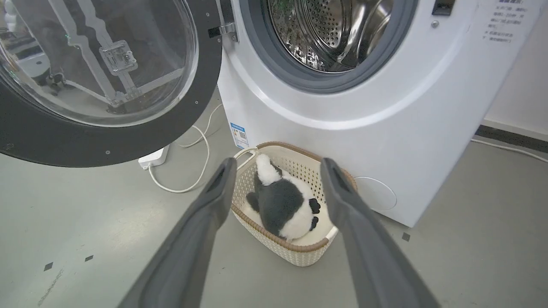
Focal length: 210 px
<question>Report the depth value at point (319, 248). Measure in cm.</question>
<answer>approximately 38.0 centimetres</answer>
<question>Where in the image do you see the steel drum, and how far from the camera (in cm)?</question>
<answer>(334, 30), 70.5 centimetres</answer>
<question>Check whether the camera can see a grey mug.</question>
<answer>no</answer>
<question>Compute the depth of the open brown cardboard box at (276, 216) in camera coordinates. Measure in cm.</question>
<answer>I can't see the open brown cardboard box here.</answer>
